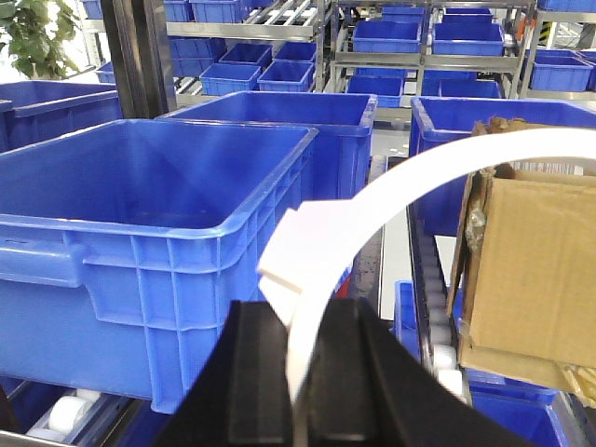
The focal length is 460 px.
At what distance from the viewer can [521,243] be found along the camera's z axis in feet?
1.301

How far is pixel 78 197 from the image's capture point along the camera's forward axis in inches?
24.90

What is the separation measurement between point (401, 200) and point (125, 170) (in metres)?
0.705

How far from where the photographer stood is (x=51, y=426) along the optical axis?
0.383 m

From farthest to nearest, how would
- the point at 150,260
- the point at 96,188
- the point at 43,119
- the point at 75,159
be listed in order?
1. the point at 43,119
2. the point at 96,188
3. the point at 75,159
4. the point at 150,260

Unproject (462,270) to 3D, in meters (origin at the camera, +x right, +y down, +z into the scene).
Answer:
(0.157, 0.063, 0.455)

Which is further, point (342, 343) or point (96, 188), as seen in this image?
point (96, 188)

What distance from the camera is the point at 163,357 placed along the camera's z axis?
0.370 metres

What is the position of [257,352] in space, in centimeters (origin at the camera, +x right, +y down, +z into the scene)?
(-0.8, 2.8, 9.1)

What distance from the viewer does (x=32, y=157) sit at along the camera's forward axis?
1.802ft

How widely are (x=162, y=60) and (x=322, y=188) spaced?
1.700ft

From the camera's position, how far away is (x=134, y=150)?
0.747m

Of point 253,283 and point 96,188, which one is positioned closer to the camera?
point 253,283

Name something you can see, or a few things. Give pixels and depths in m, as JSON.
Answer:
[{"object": "cardboard box", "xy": [530, 269], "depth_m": 0.401}, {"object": "large blue bin", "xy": [150, 232], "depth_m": 0.320}]

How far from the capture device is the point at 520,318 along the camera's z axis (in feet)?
1.365

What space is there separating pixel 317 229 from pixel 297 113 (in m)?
1.069

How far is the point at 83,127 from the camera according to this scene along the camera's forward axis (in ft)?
3.148

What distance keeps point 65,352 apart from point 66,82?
1.031 meters
